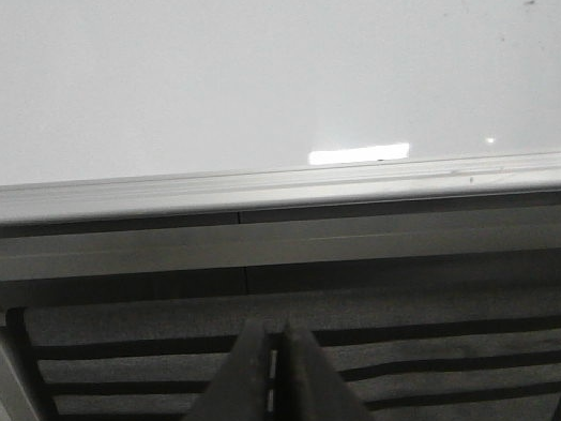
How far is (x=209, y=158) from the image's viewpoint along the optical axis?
0.27m

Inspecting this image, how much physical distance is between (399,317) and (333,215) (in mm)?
117

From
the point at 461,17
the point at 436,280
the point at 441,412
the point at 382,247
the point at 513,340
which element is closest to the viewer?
the point at 461,17

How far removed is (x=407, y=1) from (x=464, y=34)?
0.03m

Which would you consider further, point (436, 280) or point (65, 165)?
point (436, 280)

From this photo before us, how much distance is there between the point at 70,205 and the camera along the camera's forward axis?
0.879 ft

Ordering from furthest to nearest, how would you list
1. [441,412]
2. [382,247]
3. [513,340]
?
[441,412] > [513,340] > [382,247]

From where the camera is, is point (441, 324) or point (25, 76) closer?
point (25, 76)

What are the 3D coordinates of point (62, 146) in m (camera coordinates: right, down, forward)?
(-0.110, -0.032, 0.266)

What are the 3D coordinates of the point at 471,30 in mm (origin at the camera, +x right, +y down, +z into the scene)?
(94, -89, 263)

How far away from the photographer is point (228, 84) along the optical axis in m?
0.27

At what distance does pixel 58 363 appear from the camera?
0.38 metres

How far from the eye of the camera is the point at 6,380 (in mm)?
386

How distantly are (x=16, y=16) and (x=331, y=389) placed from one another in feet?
0.85

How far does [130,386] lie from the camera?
394 millimetres

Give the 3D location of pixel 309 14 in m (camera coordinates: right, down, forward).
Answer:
(0.015, -0.097, 0.263)

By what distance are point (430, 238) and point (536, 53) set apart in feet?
0.36

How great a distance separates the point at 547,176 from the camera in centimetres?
26.6

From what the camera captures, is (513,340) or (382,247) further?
(513,340)

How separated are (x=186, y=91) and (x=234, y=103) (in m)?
0.03

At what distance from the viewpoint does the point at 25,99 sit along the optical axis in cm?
26.5

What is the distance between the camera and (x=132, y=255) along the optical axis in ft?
1.02

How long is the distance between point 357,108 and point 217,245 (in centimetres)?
11.1
